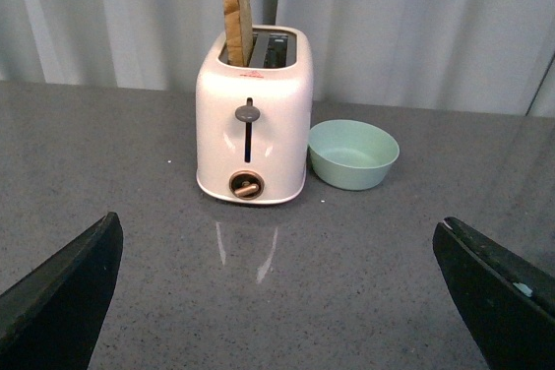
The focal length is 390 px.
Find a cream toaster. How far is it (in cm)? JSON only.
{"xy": [254, 108], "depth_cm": 37.4}
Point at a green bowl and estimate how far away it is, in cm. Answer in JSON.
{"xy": [352, 153], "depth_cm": 57.6}
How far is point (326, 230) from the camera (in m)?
0.443
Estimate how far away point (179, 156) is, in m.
0.566
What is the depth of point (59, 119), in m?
0.661
